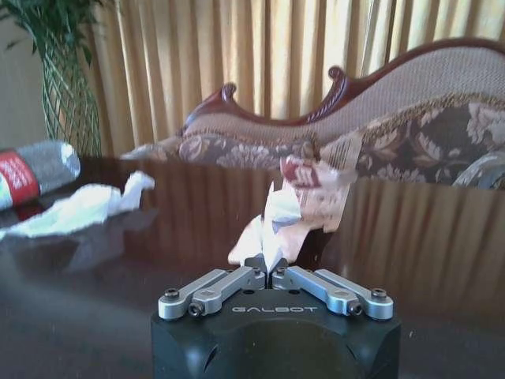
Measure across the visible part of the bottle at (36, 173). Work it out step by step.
Actual span ≈ 6.4 cm
Edges: (30, 145), (41, 193)
Span in the image = sqrt((41 - 30)^2 + (193 - 145)^2) = 49 px
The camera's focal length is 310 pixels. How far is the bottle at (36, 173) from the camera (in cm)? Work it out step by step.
Depth = focal length * actual span / span in the image = 310 * 6.4 / 49 = 40.5 cm
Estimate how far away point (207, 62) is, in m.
2.21
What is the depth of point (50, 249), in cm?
29.3
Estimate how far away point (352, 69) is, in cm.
192.9
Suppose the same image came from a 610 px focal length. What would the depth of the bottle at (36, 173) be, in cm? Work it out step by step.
Depth = focal length * actual span / span in the image = 610 * 6.4 / 49 = 79.7 cm
